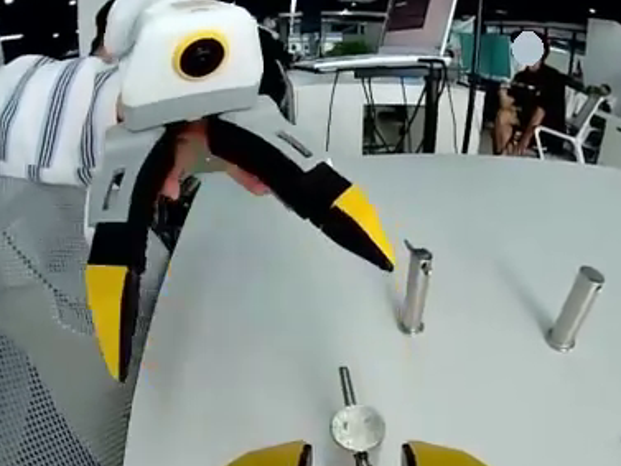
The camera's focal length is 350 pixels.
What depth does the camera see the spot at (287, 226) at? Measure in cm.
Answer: Approx. 37.5 cm
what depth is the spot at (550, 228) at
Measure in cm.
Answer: Approx. 35.6 cm
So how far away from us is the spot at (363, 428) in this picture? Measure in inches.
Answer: Approx. 4.1 in
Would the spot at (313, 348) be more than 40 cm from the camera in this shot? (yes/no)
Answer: No
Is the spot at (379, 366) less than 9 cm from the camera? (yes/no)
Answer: No
